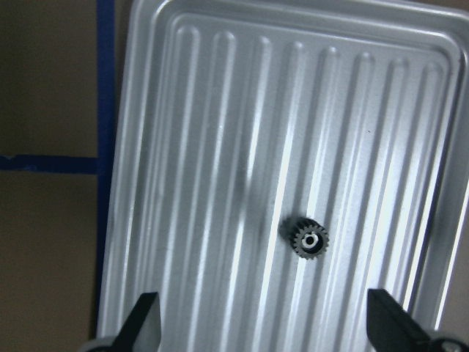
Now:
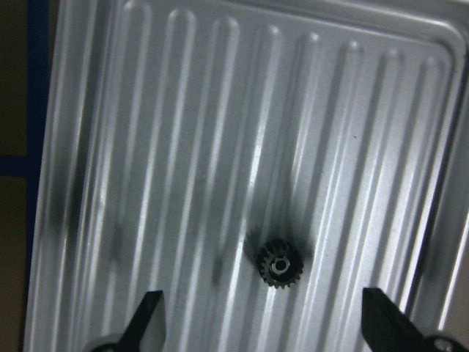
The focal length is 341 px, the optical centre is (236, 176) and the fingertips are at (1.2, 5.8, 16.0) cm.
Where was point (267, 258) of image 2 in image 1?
[299, 234]
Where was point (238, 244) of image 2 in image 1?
[273, 224]
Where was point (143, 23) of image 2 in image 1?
[192, 44]
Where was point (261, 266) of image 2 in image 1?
[294, 241]
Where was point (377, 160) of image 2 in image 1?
[388, 150]
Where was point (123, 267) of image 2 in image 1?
[178, 246]
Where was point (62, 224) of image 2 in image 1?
[128, 212]
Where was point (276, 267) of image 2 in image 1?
[306, 242]
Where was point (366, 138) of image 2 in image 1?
[378, 132]
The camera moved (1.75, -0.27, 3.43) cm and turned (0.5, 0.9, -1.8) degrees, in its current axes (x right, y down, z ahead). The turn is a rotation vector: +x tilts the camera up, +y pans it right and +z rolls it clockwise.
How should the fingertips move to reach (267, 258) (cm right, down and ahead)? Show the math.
In image 1: (299, 234)
Lens distortion: small
Corrected for the turn = (299, 234) rotated by (-0.5, -0.9, 1.8) degrees = (292, 239)
Parallax in x = 292 − 267 = 25 px
Pixels from centre = 292 − 236 = 56 px
Depth = (focal length × move right − pixels from centre × move ahead) / parallax = (341 × 1.75 − 56 × 3.43) / 25 = (596.75 − 192.08) / 25 = 404.67 / 25 = 16.2 cm
Right of the camera = (x − centre x) × depth / focal length = (267 − 236) × 16.2 / 341 = 1.5 cm
Down from the camera = (y − centre y) × depth / focal length = (258 − 176) × 16.2 / 341 = 3.9 cm
Offset = (right, down, depth) − fingertips = (1.5, 3.9, 16.2) − (1.2, 5.8, 16.0) = (0.3, -1.9, 0.2) cm
Between the fingers? no
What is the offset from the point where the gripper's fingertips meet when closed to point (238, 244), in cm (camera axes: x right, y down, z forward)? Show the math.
In image 1: (273, 224)
Lens distortion: small
Corrected for the turn = (273, 224) rotated by (-0.5, -0.9, 1.8) degrees = (266, 228)
Parallax in x = 266 − 238 = 28 px
Pixels from centre = 266 − 236 = 30 px
Depth = (focal length × move right − pixels from centre × move ahead) / parallax = (341 × 1.75 − 30 × 3.43) / 28 = (596.75 − 102.9) / 28 = 493.85 / 28 = 17.6 cm
Right of the camera = (x − centre x) × depth / focal length = (238 − 236) × 17.6 / 341 = 0.1 cm
Down from the camera = (y − centre y) × depth / focal length = (244 − 176) × 17.6 / 341 = 3.5 cm
Offset = (right, down, depth) − fingertips = (0.1, 3.5, 17.6) − (1.2, 5.8, 16.0) = (-1.1, -2.3, 1.6) cm
Between the fingers? no
